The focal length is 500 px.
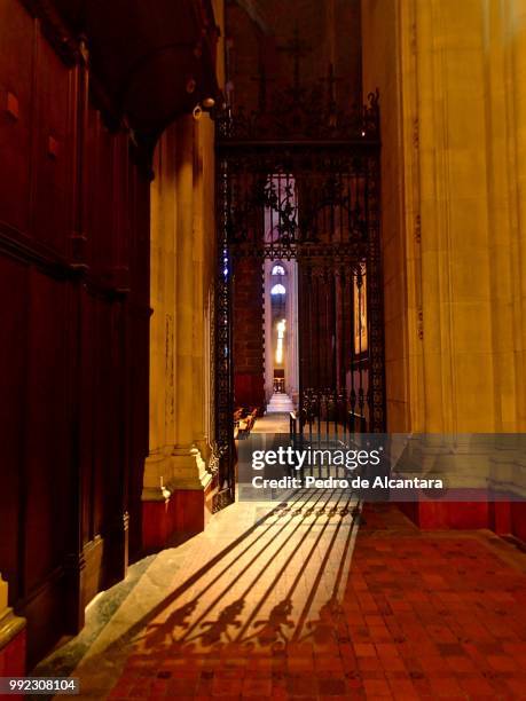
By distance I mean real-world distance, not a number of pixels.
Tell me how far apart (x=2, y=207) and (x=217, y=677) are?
265cm

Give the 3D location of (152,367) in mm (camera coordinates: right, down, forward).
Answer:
(-1087, 164, 4938)

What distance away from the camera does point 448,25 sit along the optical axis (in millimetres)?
5539

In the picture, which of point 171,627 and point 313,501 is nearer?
point 171,627

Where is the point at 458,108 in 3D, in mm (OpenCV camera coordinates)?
(2155, -2666, 5496)

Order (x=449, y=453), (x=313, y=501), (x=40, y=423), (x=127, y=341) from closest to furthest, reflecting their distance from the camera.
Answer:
(x=40, y=423)
(x=127, y=341)
(x=449, y=453)
(x=313, y=501)

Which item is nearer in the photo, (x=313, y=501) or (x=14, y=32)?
(x=14, y=32)

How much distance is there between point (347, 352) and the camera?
1092 centimetres

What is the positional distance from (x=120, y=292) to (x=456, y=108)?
4.22 meters

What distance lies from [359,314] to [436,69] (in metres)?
3.57

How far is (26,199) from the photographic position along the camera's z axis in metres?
2.75

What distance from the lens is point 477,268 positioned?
17.7 feet

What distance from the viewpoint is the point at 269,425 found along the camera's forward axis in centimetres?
1358

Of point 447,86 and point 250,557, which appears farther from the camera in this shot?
point 447,86

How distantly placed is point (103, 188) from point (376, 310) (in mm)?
4013

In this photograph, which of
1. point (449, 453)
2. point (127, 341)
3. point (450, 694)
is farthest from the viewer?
point (449, 453)

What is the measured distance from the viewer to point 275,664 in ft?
8.88

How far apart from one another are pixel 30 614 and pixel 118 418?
5.38ft

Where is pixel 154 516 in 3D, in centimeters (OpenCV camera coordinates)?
(-102, 155, 466)

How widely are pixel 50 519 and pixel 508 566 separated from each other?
360cm

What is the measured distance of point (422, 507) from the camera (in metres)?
5.21

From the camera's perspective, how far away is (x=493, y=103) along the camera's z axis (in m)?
5.29

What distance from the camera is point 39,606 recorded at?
2777 mm
